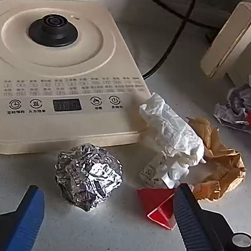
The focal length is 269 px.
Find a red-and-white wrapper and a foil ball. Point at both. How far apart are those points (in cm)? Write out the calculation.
Red-and-white wrapper: pixel (243, 108), depth ≈ 27.1 cm
Foil ball: pixel (88, 177), depth ≈ 17.9 cm
Offset across the image ≈ 17.2 cm
Depth offset = 27.1 - 17.9 = 9.2 cm
Total distance = √(offset across the image² + depth offset²) = √(17.2² + 9.2²) = 19.5 cm
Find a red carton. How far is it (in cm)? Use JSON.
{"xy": [158, 206], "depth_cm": 21.3}
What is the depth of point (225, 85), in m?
0.363
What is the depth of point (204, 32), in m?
0.435
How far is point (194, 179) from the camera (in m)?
0.247
